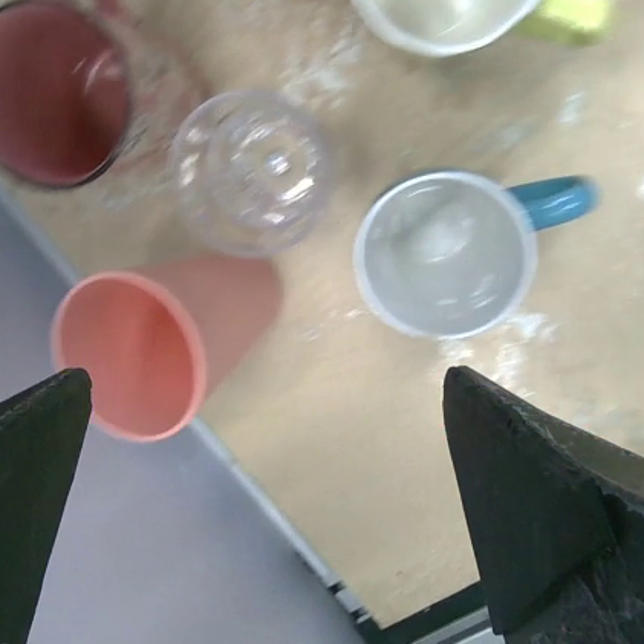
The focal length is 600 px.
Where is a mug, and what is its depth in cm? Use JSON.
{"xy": [445, 253], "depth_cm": 37.6}
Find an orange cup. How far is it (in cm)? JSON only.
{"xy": [165, 352], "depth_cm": 33.2}
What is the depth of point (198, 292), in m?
0.311
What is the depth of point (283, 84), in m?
0.372
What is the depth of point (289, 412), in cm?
43.3
